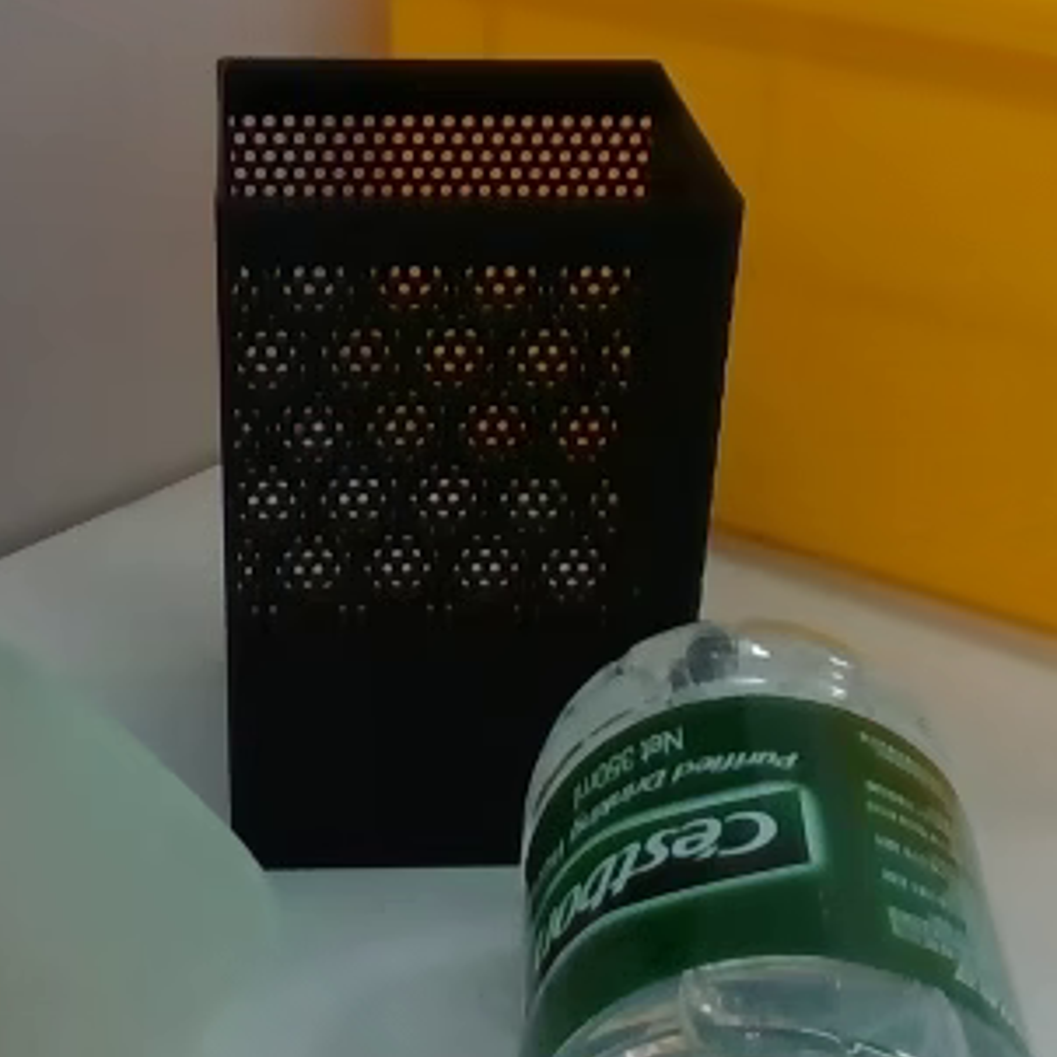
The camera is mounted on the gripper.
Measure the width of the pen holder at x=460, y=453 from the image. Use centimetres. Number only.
6.9
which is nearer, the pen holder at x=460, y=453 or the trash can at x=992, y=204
pen holder
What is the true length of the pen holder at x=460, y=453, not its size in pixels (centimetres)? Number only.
12.9
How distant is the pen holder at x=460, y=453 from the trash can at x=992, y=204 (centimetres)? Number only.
12.6
